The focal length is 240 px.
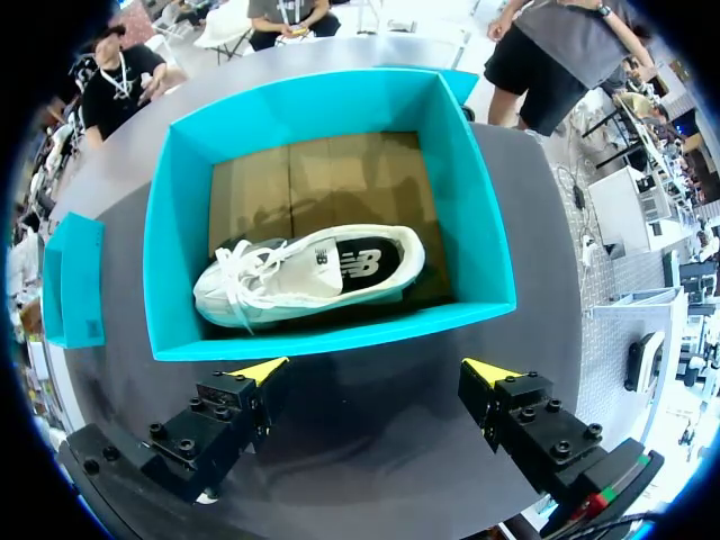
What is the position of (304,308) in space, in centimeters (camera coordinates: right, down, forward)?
(-6.8, 3.0, 21.4)

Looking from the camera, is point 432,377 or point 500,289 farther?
point 432,377

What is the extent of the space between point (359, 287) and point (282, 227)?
144mm

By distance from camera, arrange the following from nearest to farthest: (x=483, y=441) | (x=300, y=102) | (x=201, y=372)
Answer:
1. (x=300, y=102)
2. (x=201, y=372)
3. (x=483, y=441)

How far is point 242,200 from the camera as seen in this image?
30.7 cm

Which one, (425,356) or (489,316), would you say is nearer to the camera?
(489,316)

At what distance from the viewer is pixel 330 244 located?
0.231 m

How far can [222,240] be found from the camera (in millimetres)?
300

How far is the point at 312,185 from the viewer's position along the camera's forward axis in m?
0.320

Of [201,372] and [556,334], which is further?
[556,334]

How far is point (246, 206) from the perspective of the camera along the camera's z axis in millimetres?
307

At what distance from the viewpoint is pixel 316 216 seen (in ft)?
1.043

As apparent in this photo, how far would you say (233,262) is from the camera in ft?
0.718

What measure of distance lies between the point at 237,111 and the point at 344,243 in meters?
0.235

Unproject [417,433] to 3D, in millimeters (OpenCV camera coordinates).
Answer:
(65, 246, 308)

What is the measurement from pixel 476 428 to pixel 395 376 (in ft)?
0.602

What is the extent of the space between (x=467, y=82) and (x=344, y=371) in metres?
1.047

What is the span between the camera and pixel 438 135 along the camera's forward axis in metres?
0.271

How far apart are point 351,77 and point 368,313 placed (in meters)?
0.307

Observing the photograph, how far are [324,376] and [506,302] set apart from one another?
25.0cm

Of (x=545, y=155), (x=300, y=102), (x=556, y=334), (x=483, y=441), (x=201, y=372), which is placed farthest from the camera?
(x=545, y=155)

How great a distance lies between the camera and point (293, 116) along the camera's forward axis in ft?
0.849

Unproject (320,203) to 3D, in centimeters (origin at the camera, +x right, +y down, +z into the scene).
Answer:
(-8.0, -10.5, 32.0)
